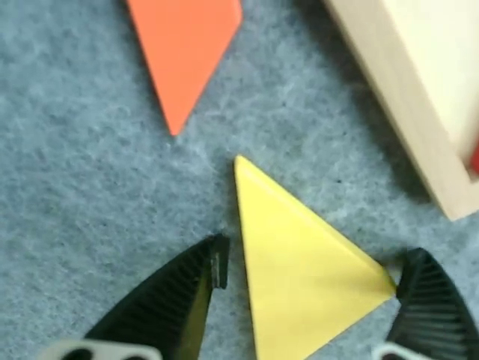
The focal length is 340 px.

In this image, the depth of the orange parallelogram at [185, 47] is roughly 8 centimetres.
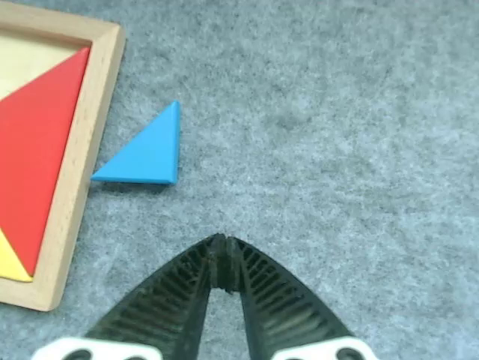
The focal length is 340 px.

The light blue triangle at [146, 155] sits 14 centimetres from the camera.
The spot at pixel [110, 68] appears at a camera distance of 14 centimetres.
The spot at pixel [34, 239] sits 13 centimetres from the camera.
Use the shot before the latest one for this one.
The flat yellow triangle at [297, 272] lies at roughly 11 centimetres from the camera.
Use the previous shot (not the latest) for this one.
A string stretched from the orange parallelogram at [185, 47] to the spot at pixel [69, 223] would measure 7 centimetres.
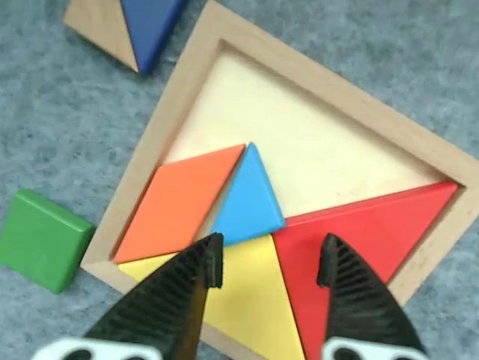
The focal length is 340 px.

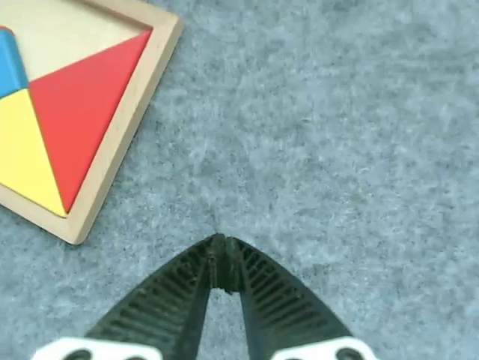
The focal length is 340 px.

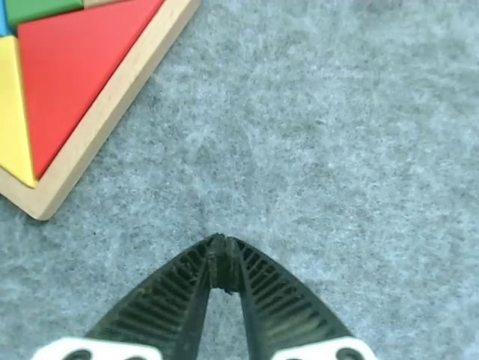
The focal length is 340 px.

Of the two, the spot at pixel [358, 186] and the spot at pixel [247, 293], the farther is the spot at pixel [358, 186].
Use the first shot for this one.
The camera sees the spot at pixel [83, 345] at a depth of 7 centimetres.
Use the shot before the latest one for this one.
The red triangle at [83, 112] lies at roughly 16 centimetres from the camera.
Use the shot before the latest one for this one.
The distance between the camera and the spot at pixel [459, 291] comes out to 14 centimetres.
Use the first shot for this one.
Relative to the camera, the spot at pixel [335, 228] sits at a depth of 11 centimetres.
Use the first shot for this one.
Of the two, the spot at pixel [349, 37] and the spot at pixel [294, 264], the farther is the spot at pixel [294, 264].
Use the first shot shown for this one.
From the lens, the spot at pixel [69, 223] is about 11 centimetres away.
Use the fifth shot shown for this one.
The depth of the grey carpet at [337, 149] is 14 centimetres.
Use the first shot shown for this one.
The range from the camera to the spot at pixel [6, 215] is 11 centimetres.
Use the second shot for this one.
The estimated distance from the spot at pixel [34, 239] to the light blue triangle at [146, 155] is 5 centimetres.
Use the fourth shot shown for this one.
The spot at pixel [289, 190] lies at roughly 16 centimetres from the camera.
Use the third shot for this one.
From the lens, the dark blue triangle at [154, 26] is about 12 centimetres away.
